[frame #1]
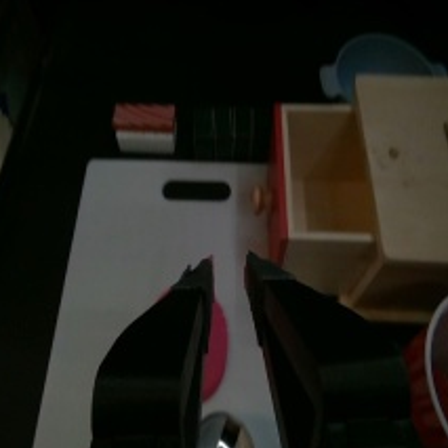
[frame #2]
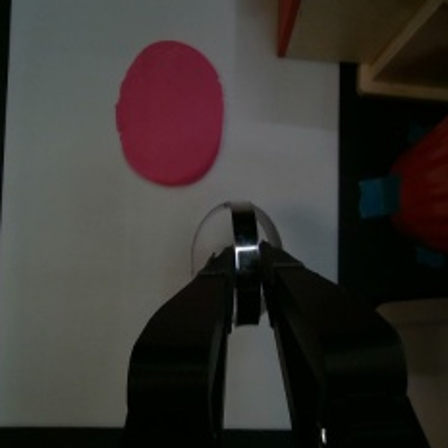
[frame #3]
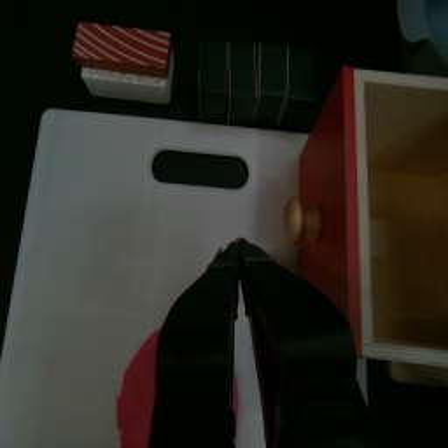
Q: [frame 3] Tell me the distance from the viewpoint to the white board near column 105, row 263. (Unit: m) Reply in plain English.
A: I'd estimate 0.217 meters.
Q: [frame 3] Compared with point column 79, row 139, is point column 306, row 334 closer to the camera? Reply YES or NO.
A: YES.
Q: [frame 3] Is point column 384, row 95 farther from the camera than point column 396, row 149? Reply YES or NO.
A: NO.
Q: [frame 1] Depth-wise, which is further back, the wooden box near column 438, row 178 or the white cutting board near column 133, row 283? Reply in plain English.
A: The white cutting board.
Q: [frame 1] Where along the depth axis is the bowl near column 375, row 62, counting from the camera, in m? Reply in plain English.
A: About 0.463 meters.
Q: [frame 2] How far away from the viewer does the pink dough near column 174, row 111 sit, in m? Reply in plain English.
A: 0.241 meters or so.
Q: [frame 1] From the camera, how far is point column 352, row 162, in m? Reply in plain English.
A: I'd say 0.372 meters.
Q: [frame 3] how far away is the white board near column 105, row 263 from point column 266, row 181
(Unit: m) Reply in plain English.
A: I get 0.141 meters.
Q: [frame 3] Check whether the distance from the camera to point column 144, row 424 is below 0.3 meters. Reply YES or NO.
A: YES.
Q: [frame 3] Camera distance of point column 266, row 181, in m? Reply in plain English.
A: Close to 0.234 meters.
